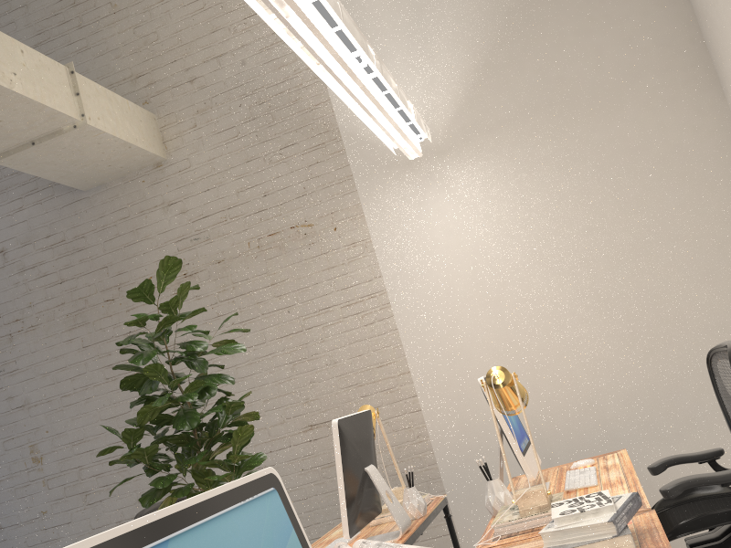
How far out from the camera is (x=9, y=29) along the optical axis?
5309 millimetres

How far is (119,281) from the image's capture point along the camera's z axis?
4.95m

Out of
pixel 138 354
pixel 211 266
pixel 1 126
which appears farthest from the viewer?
pixel 211 266

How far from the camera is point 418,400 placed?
4.41 m

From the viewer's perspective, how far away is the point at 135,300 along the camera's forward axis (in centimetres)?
231

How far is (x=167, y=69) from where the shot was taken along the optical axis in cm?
498

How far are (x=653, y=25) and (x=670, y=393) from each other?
192 cm

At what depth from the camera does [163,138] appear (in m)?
4.95

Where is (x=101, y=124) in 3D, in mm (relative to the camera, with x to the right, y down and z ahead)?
(-1389, -787, 4278)

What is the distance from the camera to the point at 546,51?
4394 mm

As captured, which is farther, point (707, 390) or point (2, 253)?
point (2, 253)

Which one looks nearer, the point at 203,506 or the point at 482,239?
the point at 203,506

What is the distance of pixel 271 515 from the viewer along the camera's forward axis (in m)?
0.82

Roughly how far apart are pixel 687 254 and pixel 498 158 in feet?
3.60

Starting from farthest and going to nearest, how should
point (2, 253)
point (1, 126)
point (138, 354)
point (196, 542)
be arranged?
point (2, 253)
point (1, 126)
point (138, 354)
point (196, 542)

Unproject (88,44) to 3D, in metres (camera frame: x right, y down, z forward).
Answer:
(-1.76, -1.46, 5.15)

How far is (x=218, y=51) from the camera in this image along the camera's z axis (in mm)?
4903

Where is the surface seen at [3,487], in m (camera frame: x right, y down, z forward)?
(-2.26, 1.33, 5.04)

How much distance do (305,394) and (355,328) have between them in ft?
1.55

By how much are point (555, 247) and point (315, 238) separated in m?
1.34

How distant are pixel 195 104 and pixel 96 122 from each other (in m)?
0.82

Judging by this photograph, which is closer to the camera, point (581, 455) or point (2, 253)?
point (581, 455)

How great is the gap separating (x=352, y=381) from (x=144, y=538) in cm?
393
